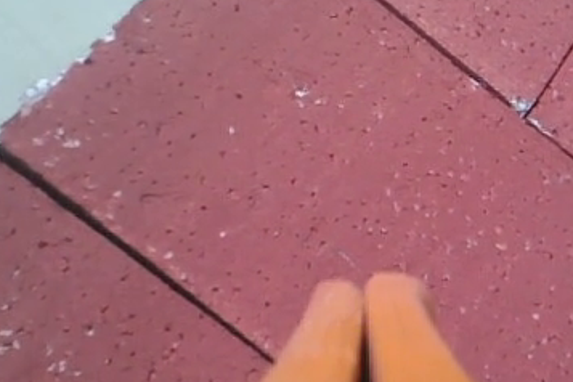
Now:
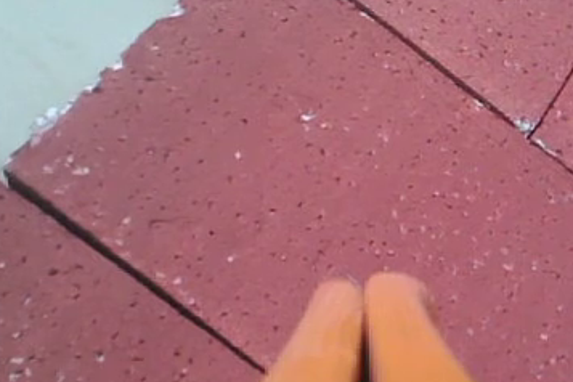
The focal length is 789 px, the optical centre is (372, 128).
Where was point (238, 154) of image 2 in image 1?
[231, 129]
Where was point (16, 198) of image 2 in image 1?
[6, 170]
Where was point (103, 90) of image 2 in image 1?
[94, 62]
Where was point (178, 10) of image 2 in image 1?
out of view
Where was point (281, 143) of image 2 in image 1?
[275, 119]
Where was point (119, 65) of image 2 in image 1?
[111, 36]
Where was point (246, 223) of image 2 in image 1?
[238, 199]
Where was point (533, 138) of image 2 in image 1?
[529, 118]
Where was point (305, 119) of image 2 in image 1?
[300, 95]
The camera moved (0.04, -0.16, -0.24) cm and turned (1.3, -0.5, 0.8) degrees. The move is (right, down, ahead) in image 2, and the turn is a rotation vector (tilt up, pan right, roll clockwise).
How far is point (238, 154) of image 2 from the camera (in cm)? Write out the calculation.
In image 1: (231, 129)
Lens distortion: small
Corrected for the turn = (231, 129) rotated by (-1.3, 0.5, -0.8) degrees = (238, 149)
Disparity in y = 149 - 154 = -5 px, too small to triangulate
Estimated depth ≈ 25.0 cm
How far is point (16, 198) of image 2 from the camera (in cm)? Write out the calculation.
In image 1: (6, 170)
Lens distortion: small
Corrected for the turn = (6, 170) rotated by (-1.3, 0.5, -0.8) degrees = (15, 193)
Disparity in y = 193 - 198 = -5 px, too small to triangulate
Estimated depth ≈ 22.5 cm
